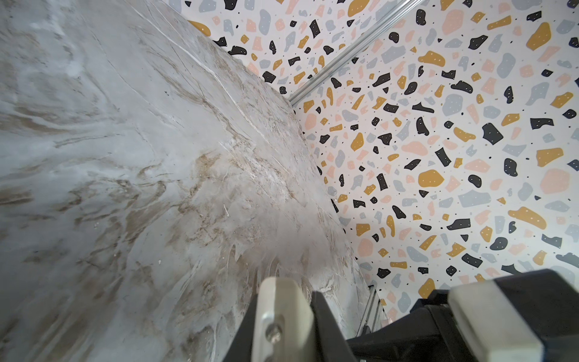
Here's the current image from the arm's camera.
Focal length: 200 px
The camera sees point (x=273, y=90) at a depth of 0.698 m.
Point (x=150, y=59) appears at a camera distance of 0.297 m.
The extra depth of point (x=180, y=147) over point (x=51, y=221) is 0.124 m.
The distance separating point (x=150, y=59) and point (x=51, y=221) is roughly 0.249 m.
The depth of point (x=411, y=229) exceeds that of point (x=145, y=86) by 0.392 m.
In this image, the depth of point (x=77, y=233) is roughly 0.160 m.
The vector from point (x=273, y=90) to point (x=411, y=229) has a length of 0.633 m.
